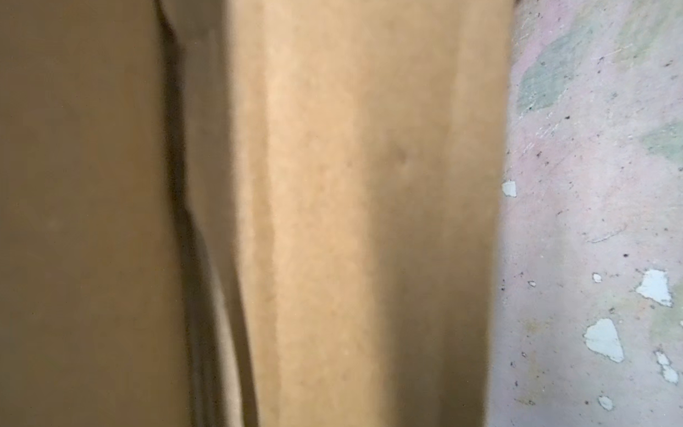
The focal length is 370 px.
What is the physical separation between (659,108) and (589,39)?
54 millimetres

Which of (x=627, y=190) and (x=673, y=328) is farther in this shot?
(x=627, y=190)

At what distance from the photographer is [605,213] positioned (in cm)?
20.6

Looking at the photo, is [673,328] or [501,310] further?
[501,310]

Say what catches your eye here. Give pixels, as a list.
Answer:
- box (359, 183)

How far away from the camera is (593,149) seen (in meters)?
0.214

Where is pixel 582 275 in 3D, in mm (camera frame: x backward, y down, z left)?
(-212, 34, -136)

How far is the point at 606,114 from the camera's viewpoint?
0.211 m

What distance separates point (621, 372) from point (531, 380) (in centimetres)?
5.1

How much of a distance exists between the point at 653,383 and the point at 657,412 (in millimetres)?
13

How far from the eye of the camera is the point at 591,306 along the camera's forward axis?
0.206m

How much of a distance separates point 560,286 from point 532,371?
0.177 feet

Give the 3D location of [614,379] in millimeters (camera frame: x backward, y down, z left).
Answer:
(-193, 83, -145)

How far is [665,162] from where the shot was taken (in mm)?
188

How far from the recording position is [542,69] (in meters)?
0.243

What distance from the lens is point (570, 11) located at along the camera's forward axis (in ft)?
0.763

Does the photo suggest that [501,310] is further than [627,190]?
Yes

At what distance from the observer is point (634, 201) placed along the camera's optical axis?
196 millimetres
